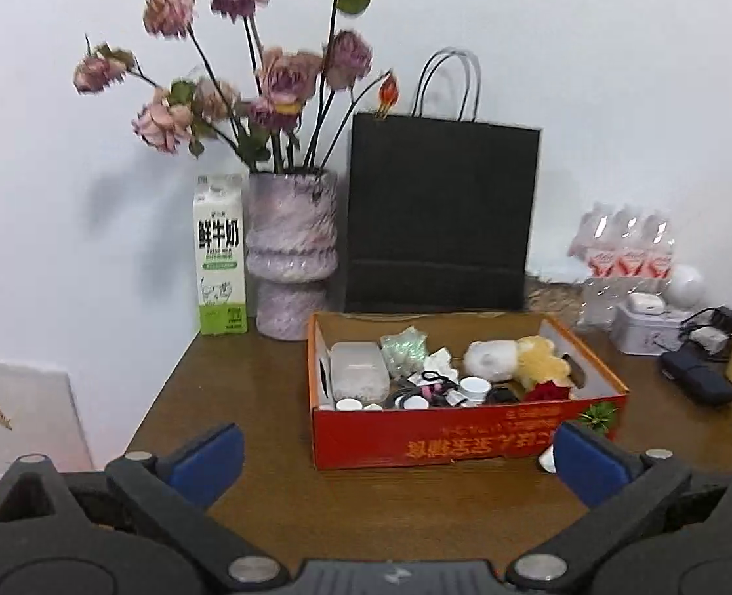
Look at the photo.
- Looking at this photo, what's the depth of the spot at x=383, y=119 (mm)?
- approximately 613 millimetres
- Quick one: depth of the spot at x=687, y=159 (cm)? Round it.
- approximately 71 centimetres
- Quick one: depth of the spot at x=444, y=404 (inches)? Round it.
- approximately 21 inches
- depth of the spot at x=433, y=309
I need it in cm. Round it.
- approximately 69 centimetres
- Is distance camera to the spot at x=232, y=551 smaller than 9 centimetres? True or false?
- true
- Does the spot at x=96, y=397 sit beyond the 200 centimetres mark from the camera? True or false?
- false
